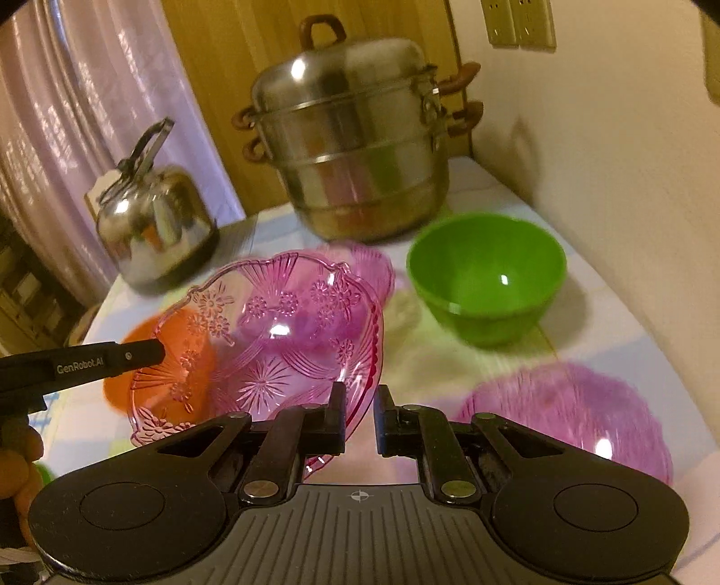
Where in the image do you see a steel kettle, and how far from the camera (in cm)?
(153, 225), 47.1 cm

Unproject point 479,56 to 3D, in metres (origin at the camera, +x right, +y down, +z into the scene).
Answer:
(0.212, -0.436, 0.431)

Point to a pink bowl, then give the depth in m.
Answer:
(572, 414), 0.221 m

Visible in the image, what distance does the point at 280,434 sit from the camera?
7.8 centimetres

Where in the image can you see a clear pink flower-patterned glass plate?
[279,333]

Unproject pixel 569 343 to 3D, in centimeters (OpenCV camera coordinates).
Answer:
(20.7, 3.2, 28.1)

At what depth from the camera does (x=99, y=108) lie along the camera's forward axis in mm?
1016

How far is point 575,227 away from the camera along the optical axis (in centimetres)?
36.7

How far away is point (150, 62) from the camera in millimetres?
965

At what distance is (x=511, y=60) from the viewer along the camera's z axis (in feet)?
1.15

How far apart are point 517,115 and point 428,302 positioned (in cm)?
37.3

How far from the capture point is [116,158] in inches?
46.97

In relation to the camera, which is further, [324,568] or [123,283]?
[123,283]

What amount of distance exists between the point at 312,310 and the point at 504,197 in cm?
42.4

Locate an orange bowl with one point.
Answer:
(122, 383)

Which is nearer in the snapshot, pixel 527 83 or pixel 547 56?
pixel 547 56

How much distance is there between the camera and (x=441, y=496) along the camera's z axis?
5.4cm

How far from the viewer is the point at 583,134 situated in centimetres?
28.2

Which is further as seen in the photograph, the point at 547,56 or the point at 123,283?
the point at 123,283

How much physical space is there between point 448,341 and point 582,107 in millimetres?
309

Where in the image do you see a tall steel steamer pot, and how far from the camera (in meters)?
[356, 149], 0.371 meters

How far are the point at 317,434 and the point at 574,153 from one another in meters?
0.42

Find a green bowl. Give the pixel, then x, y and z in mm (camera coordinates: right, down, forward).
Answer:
[486, 279], at (141, -34, 346)
